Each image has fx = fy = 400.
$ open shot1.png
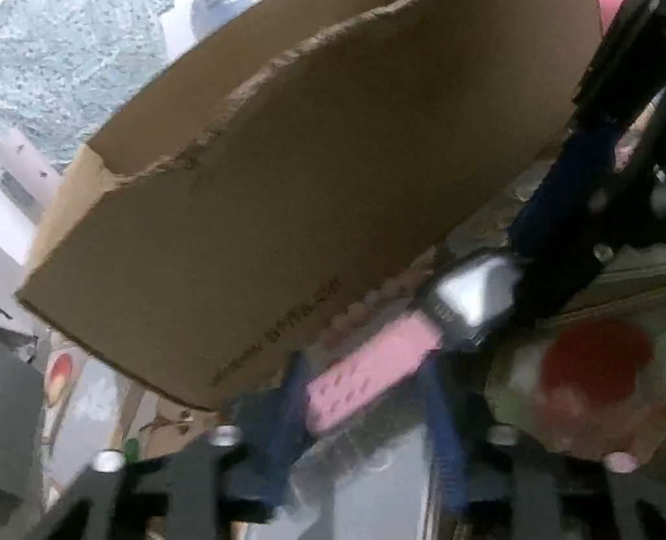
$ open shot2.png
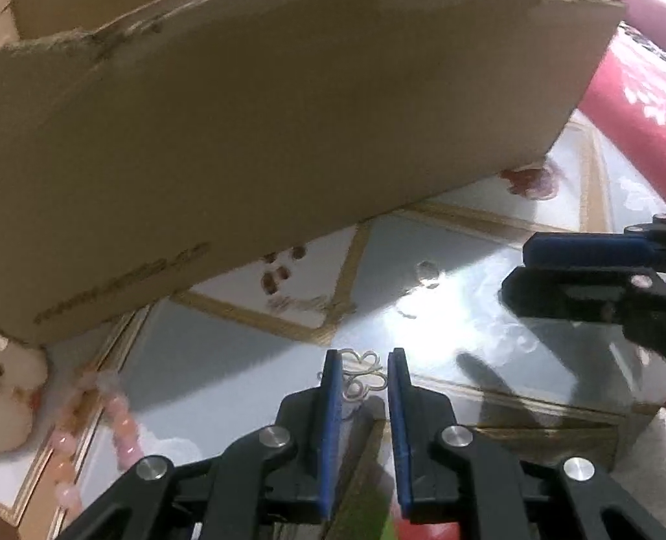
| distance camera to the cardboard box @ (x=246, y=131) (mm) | 105 |
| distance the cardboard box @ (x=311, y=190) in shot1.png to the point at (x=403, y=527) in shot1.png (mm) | 125 |
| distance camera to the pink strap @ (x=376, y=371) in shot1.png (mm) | 131 |
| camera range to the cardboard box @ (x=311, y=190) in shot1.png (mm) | 139 |
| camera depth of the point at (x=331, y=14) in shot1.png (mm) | 324 |
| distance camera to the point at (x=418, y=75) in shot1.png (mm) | 128 |
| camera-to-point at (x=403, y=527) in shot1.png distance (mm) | 118 |
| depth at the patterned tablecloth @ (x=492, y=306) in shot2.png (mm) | 159 |
